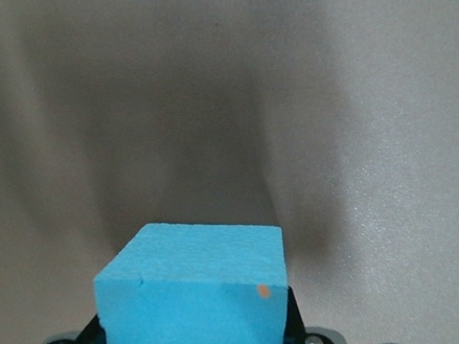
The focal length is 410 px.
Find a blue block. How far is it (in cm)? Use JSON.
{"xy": [190, 296], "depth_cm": 11.9}
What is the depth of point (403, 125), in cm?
15.8
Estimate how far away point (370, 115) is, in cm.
15.9
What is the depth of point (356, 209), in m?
0.16
